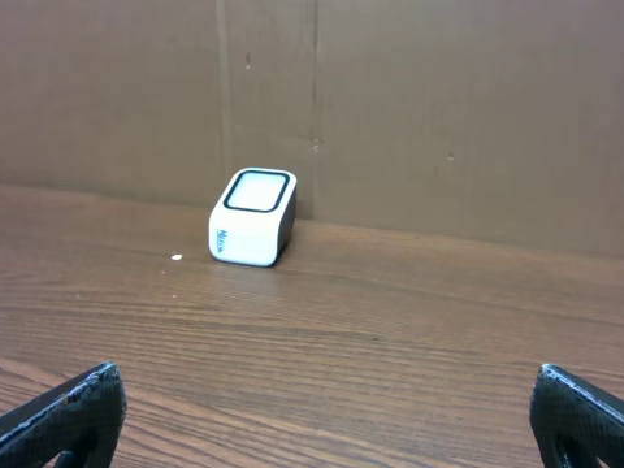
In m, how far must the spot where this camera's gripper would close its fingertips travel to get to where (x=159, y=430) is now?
0.262

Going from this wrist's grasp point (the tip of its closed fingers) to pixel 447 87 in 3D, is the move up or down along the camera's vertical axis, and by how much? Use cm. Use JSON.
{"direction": "up", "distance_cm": 22.4}

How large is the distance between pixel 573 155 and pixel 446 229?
0.188 metres

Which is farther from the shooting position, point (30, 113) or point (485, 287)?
point (30, 113)

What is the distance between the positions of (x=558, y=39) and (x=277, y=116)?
14.62 inches

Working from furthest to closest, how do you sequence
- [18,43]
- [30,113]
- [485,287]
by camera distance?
[30,113]
[18,43]
[485,287]

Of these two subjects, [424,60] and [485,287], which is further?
[424,60]

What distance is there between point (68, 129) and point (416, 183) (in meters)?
0.590

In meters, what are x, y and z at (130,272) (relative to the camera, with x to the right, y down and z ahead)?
(-0.216, 0.046, 0.510)

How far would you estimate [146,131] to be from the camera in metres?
0.687

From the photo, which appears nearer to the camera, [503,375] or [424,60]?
[503,375]

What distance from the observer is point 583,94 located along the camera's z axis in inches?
19.66

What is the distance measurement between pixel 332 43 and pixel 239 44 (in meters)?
0.133

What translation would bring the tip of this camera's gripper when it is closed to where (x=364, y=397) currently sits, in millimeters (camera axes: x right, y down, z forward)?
(40, 96, 241)

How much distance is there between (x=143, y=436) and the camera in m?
0.302

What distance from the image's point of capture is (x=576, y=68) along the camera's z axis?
491 mm

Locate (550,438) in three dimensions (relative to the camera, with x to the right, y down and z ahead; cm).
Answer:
(5.0, 4.3, 8.6)

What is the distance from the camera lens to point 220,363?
0.369 metres

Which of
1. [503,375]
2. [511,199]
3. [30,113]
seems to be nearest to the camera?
[503,375]

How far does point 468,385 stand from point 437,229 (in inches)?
12.03

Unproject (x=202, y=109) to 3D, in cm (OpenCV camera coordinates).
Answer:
(-16.7, -18.9, 64.6)

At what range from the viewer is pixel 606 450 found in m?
0.069

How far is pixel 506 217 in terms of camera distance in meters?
0.582

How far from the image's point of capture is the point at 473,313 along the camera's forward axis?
43.9 cm

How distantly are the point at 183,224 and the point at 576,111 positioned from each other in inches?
21.84

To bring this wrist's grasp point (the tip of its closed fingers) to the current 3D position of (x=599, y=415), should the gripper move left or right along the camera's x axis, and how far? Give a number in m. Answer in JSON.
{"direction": "right", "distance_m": 0.046}

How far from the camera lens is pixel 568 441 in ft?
0.262
